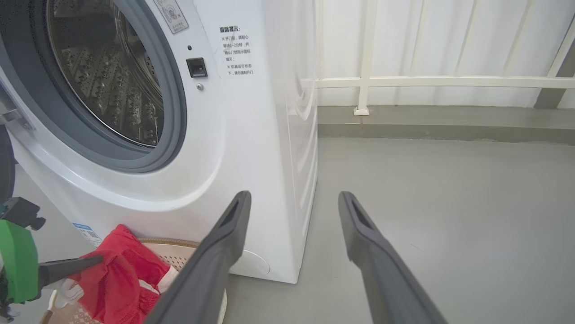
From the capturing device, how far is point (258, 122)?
259 millimetres

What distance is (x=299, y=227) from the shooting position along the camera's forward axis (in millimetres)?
434

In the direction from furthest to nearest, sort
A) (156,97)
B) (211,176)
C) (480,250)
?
(156,97) → (480,250) → (211,176)

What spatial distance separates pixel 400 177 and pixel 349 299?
1.534 ft

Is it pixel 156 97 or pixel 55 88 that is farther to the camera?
pixel 156 97

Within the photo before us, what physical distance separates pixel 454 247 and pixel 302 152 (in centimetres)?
43.8

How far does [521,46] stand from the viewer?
32.27 inches

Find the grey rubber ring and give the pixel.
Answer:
(175,112)

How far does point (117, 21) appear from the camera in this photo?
20.89 inches

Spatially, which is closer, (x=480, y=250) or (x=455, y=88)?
(x=480, y=250)

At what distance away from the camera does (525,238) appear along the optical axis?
495 mm

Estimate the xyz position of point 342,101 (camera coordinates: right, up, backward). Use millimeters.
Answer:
(284, 287, -1093)

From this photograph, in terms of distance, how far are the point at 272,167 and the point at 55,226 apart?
919mm

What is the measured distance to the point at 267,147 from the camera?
0.275 m

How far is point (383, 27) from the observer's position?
2.949ft

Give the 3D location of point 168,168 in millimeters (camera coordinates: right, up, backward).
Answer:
(-190, -14, -363)

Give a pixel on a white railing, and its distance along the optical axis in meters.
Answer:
(426, 81), 0.918 meters

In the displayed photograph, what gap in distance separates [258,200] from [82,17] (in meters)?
0.535

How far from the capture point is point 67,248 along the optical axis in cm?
63.8
